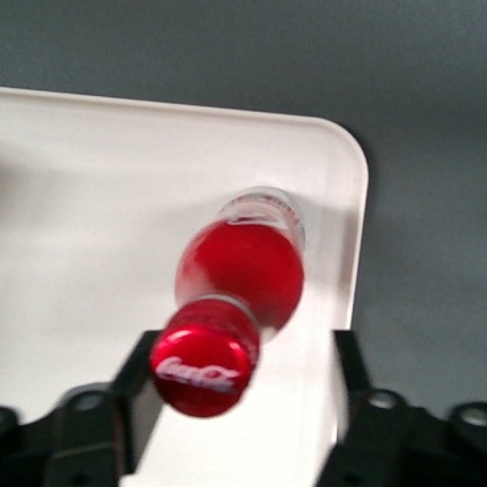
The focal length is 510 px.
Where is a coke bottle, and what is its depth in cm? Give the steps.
Position in the image: (240, 266)
Endpoints: (177, 267), (278, 330)
Apparent size = √((278 − 177)² + (330 − 267)²) = 119 px
Real size ≈ 4.2 cm
Distance = focal length × real size ÷ apparent size = 510 × 4.2 ÷ 119 = 18.0 cm
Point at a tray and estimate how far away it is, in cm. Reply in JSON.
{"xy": [74, 196], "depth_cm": 31.9}
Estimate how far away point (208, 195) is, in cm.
31.5
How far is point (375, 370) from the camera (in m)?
0.320
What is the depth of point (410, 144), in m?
0.309
